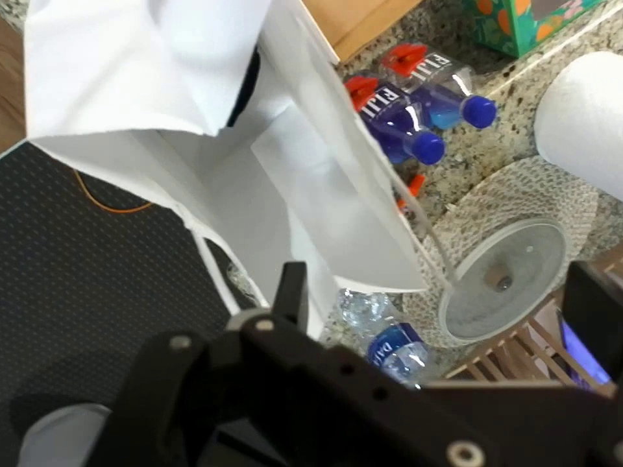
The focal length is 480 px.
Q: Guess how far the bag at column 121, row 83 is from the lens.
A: About 22.6 cm.
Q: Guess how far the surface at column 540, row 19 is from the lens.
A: About 53.5 cm.
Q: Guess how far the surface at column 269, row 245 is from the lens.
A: About 38.9 cm.
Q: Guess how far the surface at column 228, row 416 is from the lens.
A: About 11.9 cm.
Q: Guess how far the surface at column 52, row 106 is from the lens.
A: About 20.3 cm.
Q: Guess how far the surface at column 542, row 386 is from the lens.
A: About 9.4 cm.
